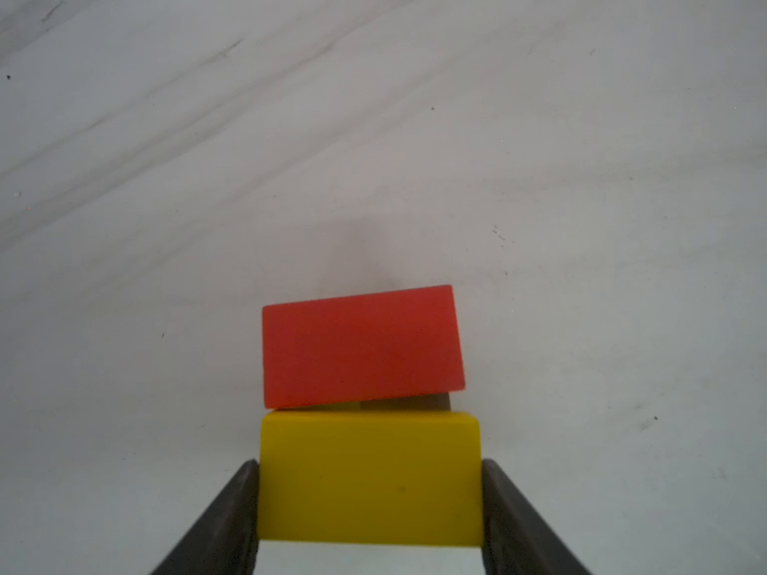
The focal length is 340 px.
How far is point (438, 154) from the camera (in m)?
0.177
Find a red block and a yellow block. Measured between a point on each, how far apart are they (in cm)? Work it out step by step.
Red block: at (361, 346), depth ≈ 10.2 cm
Yellow block: at (369, 480), depth ≈ 9.0 cm
Gap across the image ≈ 3.2 cm
Depth gap = 10.2 - 9.0 = 1.2 cm
Distance = √(gap across the image² + depth gap²) = √(3.2² + 1.2²) = 3.4 cm
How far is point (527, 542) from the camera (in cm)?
6.6
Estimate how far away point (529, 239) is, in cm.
16.4
